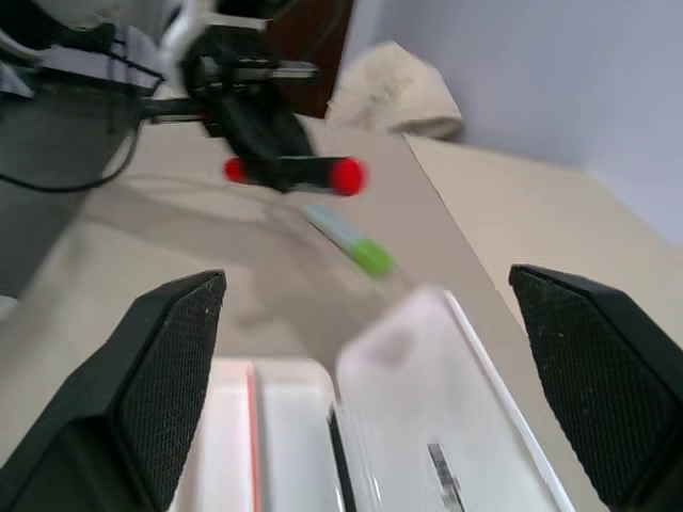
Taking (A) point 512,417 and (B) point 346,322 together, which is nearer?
(A) point 512,417

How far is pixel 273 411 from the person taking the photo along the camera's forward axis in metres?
0.26

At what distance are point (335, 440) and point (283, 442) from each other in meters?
0.03

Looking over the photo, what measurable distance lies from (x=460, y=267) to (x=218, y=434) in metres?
0.31

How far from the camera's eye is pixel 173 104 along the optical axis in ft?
0.83

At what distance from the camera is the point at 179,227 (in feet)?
1.22

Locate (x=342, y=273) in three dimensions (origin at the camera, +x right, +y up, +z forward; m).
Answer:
(0.004, -0.015, 0.386)

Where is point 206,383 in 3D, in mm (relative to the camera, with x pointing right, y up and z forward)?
(-28, -27, 89)

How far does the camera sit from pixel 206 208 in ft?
1.33

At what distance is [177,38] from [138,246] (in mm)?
175

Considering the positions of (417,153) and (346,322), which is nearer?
(346,322)

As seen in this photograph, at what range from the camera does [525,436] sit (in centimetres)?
18.7

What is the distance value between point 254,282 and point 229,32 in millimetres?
184

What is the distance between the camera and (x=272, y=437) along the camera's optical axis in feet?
0.81

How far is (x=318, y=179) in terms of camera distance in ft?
0.66

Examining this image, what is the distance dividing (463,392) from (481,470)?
1.46 inches

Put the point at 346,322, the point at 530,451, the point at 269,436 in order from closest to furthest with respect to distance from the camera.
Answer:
the point at 530,451 → the point at 269,436 → the point at 346,322

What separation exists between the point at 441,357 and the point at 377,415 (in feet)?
0.17

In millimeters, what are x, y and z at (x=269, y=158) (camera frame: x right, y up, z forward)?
(-35, 51, 218)

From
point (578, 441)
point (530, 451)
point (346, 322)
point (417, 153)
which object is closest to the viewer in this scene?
point (578, 441)

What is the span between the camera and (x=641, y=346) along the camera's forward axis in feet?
0.21

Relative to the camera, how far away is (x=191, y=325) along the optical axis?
0.265ft

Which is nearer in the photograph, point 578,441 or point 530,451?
point 578,441
